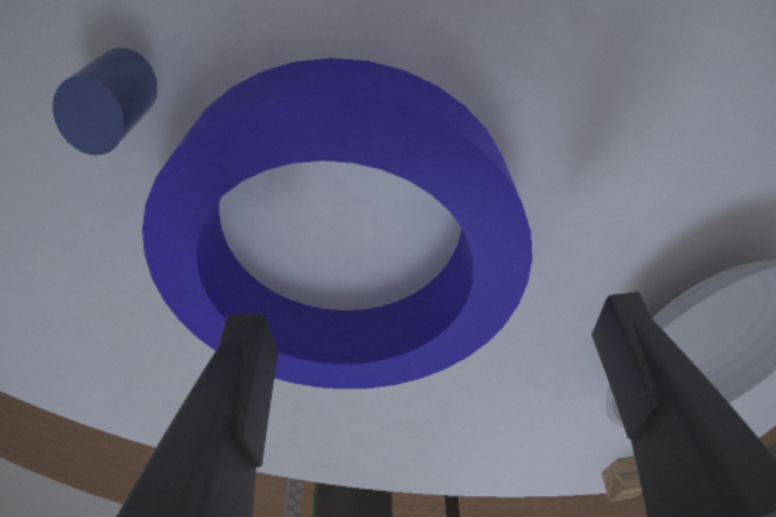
### Operator check: the roll of tape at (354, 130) left or right of TCP?
A: left
B: right
A

### Is the roll of tape still farther away than 40 millimetres along the line the tool tip is pointing?
A: Yes
B: No
B

### distance from fingertips to the cube?
A: 267 millimetres
B: 134 millimetres
A

### Of the cap and the bowl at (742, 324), which do my fingertips lie closer to?
A: the bowl
B: the cap
B

### How far sideways must you move the gripper to be aligned with the surface at (160, 339)?
A: 110 millimetres left
B: 110 millimetres right
A

### How much farther forward along the gripper's pointing direction is the surface at (160, 136) than the fingertips?
A: 91 millimetres
B: 43 millimetres
B

### Sideways distance, fingertips to the surface at (160, 136)?
A: 77 millimetres left
B: 77 millimetres right
A

